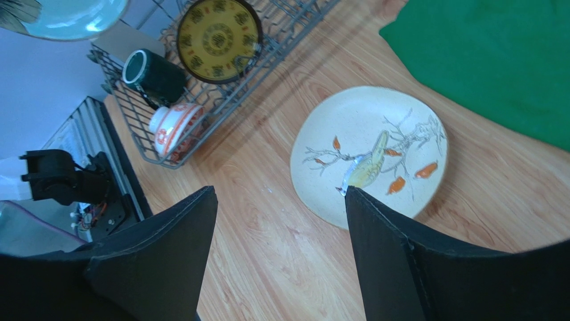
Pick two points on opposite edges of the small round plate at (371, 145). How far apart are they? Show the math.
True size ≈ 20.2 cm
Edge pixels: (290, 168), (447, 141)
Size in pixels = √((447 − 290)² + (168 − 141)²) = 159 px
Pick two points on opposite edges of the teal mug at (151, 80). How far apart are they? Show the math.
True size ≈ 8.6 cm
Edge pixels: (141, 95), (166, 60)
Size in pixels = √((166 − 141)² + (95 − 60)²) = 43 px
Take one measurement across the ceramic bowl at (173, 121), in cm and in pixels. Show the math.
True size ≈ 9.0 cm
Edge pixels: (171, 160), (177, 104)
Size in pixels = √((177 − 171)² + (160 − 104)²) = 56 px
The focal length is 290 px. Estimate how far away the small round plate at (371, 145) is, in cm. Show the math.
Distance from the camera = focal length × true size ÷ size in pixels = 290 × 20.2 ÷ 159 = 36.8 cm
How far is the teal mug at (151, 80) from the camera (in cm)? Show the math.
Distance from the camera = focal length × true size ÷ size in pixels = 290 × 8.6 ÷ 43 = 58.0 cm
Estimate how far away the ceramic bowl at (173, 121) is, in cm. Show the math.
Distance from the camera = focal length × true size ÷ size in pixels = 290 × 9.0 ÷ 56 = 46.6 cm
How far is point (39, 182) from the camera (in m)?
0.48
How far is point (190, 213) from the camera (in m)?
0.11
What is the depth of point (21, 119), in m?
0.72
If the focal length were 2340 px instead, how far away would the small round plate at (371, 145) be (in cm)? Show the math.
Distance from the camera = focal length × true size ÷ size in pixels = 2340 × 20.2 ÷ 159 = 297.3 cm
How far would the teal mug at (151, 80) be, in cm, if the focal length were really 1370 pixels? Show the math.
Distance from the camera = focal length × true size ÷ size in pixels = 1370 × 8.6 ÷ 43 = 274.0 cm
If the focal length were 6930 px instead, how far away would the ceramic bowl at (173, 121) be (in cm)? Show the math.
Distance from the camera = focal length × true size ÷ size in pixels = 6930 × 9.0 ÷ 56 = 1113.8 cm
